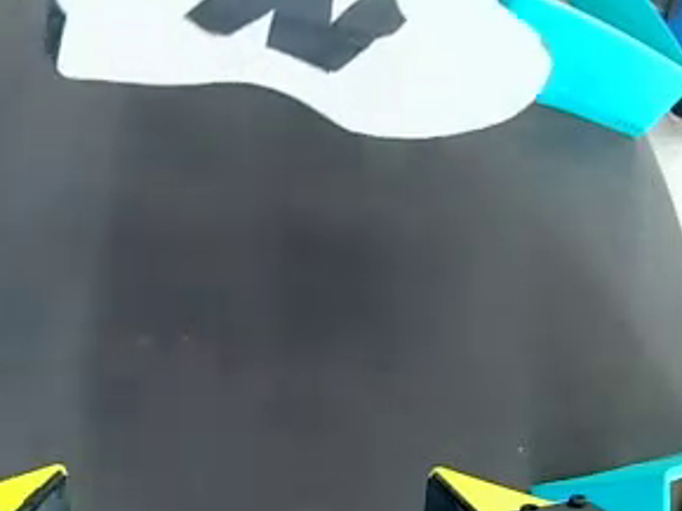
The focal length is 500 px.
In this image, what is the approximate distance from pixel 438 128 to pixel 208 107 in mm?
232

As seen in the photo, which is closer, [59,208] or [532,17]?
[59,208]

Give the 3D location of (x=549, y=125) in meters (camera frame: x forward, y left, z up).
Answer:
(0.536, -0.249, 0.153)

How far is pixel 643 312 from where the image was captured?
0.466 m

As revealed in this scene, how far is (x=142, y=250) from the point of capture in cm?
33.9

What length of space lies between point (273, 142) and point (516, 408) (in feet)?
0.974

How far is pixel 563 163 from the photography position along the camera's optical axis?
51.5cm

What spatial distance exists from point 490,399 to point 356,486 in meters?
0.129

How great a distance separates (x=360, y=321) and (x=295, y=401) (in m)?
0.078

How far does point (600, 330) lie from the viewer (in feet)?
1.426

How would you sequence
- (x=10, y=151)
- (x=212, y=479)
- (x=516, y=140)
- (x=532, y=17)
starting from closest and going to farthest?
1. (x=212, y=479)
2. (x=10, y=151)
3. (x=532, y=17)
4. (x=516, y=140)

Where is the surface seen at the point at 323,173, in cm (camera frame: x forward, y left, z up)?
(41.1, 1.4, 6.9)

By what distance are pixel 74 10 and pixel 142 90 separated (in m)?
0.219

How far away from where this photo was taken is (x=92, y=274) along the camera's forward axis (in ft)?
1.049

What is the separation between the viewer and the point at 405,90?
0.244m

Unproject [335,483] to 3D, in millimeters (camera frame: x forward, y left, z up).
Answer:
(309, 0, -152)

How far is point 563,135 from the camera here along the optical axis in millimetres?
539

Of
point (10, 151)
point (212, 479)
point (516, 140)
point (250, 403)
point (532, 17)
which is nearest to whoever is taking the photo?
point (212, 479)

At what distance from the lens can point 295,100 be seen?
1.438 feet

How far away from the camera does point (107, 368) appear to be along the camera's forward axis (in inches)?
11.67

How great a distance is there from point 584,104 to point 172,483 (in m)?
0.593

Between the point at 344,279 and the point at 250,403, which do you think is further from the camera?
the point at 344,279

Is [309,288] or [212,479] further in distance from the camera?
[309,288]
